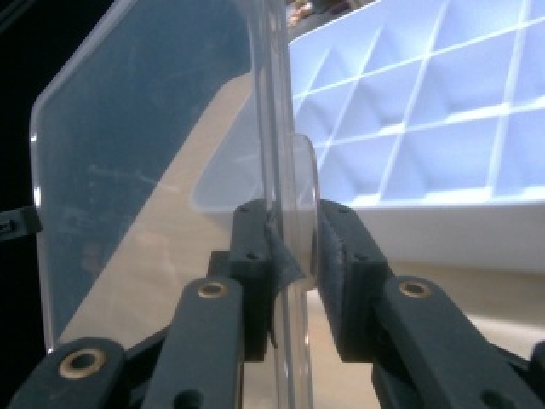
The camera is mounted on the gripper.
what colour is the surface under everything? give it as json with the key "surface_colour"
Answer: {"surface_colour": "beige"}
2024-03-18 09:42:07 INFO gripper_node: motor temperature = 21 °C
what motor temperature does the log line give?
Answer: 21 °c
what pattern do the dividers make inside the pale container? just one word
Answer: grid
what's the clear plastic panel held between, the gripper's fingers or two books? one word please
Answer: fingers
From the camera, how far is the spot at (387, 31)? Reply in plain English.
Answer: The camera is 341 mm from the spot at (387, 31).
